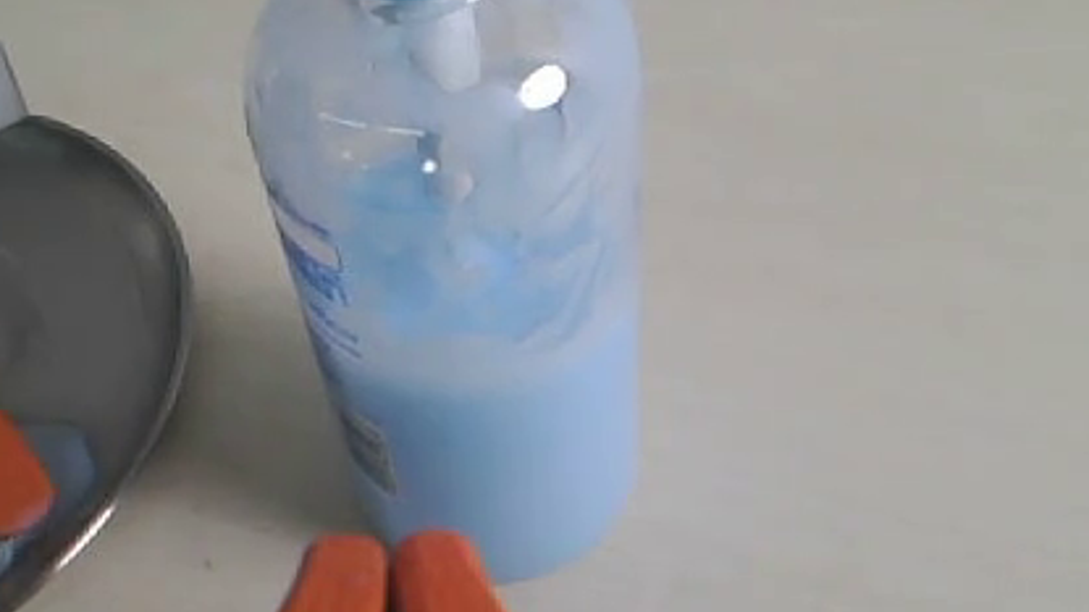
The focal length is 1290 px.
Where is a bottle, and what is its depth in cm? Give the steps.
Pixel: (455, 277)
Opposite edges: (250, 139), (638, 139)
Span in pixels = 638 − 250 = 388 px
Real span ≈ 8.3 cm
Distance = focal length × real span ÷ span in pixels = 1290 × 8.3 ÷ 388 = 27.6 cm
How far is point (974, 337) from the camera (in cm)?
41.2
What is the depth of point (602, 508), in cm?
37.4
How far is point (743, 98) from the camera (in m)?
0.49
